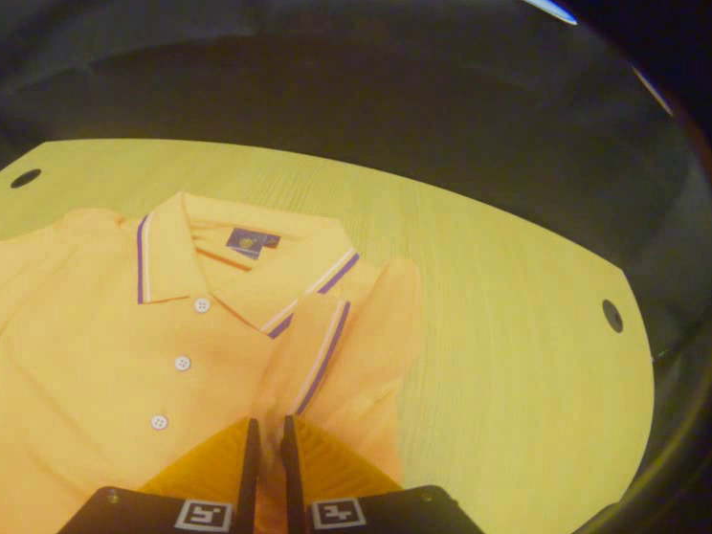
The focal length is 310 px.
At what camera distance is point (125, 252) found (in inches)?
6.96

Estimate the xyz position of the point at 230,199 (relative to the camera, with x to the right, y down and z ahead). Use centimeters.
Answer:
(-11.6, -7.5, 26.7)

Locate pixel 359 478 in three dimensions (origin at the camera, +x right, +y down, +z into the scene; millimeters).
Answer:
(8, 83, 85)

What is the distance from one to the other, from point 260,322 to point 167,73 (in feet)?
1.205

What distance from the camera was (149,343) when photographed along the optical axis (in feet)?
0.471

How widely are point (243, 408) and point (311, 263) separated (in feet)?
0.407

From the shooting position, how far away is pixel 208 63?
25.4 centimetres

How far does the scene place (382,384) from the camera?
16.2 centimetres

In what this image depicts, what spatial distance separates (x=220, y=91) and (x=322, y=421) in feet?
1.281

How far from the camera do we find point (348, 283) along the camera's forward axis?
226 millimetres

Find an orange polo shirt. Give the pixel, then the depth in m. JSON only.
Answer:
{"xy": [85, 388], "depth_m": 0.106}

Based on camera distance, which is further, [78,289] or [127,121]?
[127,121]

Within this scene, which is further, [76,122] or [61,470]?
[76,122]

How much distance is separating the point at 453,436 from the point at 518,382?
0.262 feet

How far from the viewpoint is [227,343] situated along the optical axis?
0.533 ft

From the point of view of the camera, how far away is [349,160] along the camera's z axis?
1.203 feet

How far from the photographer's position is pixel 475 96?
27.1cm

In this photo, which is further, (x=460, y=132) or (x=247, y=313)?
(x=460, y=132)

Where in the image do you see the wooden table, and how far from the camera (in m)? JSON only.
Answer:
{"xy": [498, 368], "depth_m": 0.204}
